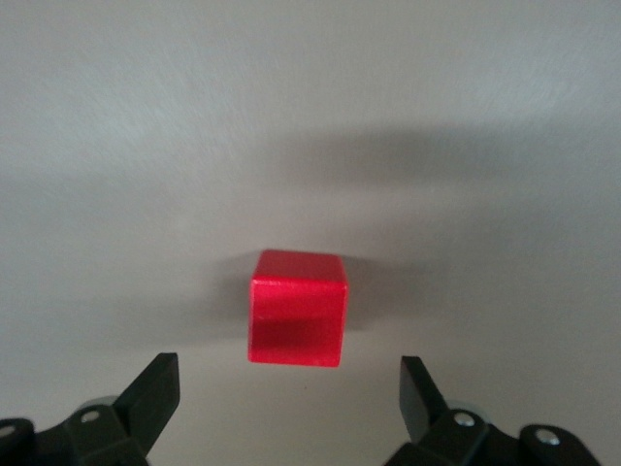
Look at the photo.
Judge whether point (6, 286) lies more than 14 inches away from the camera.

no

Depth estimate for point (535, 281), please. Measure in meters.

The depth is 0.249 meters.

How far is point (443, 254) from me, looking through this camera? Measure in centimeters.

Approximately 24.4 centimeters.

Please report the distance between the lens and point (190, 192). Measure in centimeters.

23.4 centimeters from the camera.

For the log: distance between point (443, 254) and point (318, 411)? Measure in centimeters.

roughly 14.5 centimeters

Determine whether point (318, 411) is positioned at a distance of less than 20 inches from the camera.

yes

